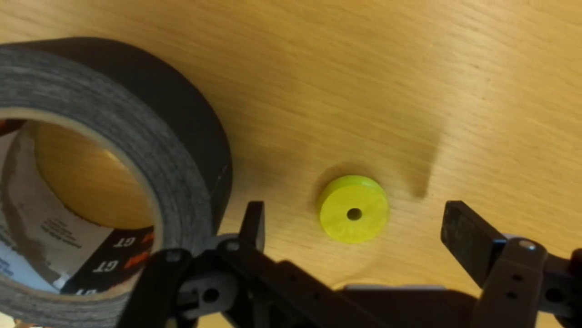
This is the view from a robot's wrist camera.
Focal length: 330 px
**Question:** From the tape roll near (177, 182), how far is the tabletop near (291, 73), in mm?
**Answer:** Approx. 70mm.

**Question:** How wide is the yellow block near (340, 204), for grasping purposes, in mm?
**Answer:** Approx. 35mm.

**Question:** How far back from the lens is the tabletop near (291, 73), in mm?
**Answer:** Approx. 150mm.

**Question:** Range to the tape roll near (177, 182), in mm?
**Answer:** Approx. 118mm.

